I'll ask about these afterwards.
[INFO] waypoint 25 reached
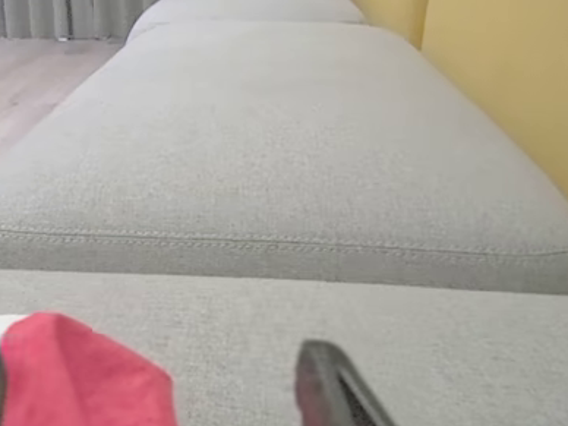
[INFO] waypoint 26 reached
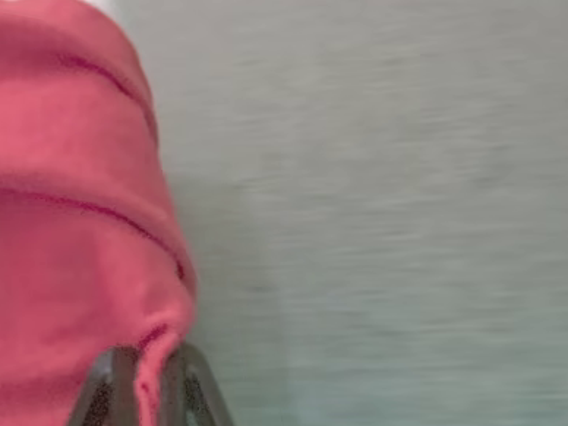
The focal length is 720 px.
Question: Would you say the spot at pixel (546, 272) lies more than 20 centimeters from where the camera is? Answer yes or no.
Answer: No

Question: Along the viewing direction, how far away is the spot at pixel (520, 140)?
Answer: 16.8 centimeters

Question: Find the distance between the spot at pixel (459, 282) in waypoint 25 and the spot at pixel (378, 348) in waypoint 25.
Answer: 24.7 centimeters

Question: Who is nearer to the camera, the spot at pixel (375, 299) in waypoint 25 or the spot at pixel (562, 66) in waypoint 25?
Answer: The spot at pixel (375, 299) in waypoint 25

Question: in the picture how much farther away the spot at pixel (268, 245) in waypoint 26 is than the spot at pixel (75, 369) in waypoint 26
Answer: 3.4 centimeters

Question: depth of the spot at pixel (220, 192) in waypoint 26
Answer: 15.8 centimeters

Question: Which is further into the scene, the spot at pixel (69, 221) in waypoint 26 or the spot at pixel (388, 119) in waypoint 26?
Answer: The spot at pixel (388, 119) in waypoint 26

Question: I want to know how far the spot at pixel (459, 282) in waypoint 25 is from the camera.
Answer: 57.8 centimeters

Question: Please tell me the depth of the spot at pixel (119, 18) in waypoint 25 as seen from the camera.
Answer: 352.4 centimeters

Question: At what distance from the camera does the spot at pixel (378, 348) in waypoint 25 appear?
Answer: 34.7 centimeters

